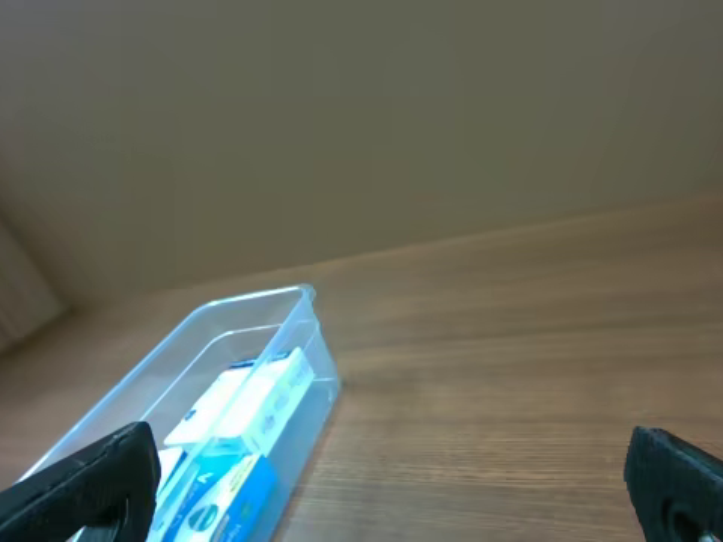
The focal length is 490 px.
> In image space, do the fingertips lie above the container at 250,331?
No.
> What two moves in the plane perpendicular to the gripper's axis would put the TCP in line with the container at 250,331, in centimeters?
It's 14.4 centimeters left and 16.8 centimeters down in the gripper's frame.
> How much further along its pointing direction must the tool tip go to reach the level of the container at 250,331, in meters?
I'd say 0.313 meters.
